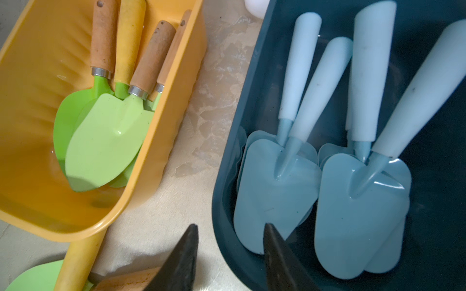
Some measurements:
Current distance from fingertips to the wooden handle at (107,34)? Approx. 23.6 cm.
How far apart are the jaw tips and the yellow box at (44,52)? Approx. 24.5 cm.
